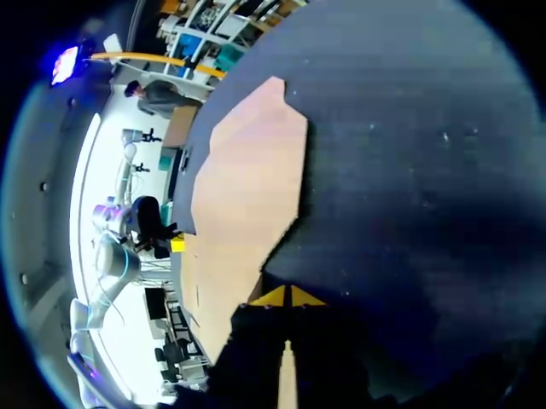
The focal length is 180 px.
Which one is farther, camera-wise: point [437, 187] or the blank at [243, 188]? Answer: the blank at [243, 188]
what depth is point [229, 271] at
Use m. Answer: The camera is 0.164 m from point [229, 271].
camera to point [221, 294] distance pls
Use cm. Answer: Close to 17.9 cm.
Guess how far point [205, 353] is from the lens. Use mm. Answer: About 266 mm.
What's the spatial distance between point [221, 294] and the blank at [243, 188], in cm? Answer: Best guess: 11.9 cm.
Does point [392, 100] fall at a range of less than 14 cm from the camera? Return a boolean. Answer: true
